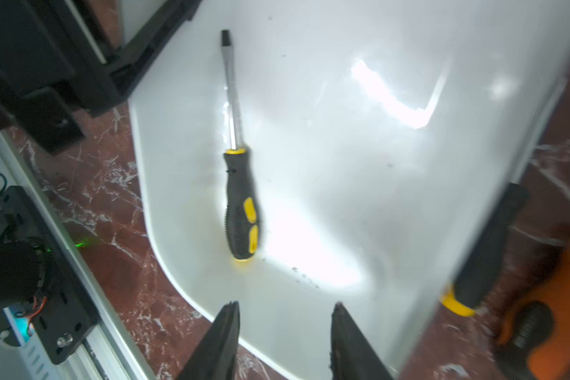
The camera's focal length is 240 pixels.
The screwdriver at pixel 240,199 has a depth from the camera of 17.7cm.
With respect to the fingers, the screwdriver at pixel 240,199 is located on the left.
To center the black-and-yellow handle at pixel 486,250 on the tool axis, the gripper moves 13.2cm to the right and 2.0cm down.
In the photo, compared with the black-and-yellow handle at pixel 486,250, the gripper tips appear lower.
